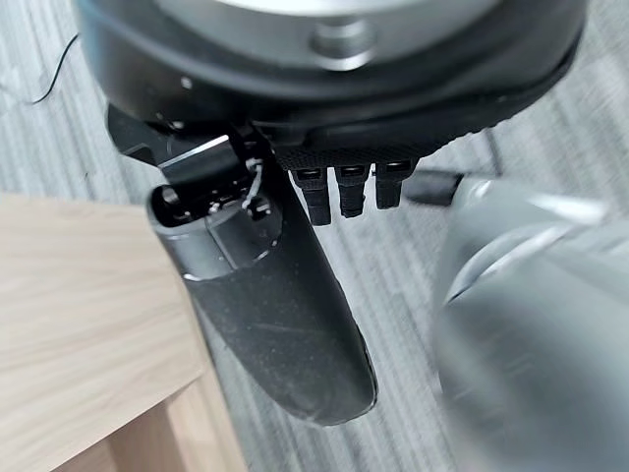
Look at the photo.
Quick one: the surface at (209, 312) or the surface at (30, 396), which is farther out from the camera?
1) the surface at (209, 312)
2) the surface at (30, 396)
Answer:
2
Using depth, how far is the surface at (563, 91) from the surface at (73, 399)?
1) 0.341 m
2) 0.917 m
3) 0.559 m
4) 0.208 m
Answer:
2
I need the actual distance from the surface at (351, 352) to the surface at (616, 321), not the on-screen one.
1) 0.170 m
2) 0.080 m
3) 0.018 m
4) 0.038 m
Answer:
1
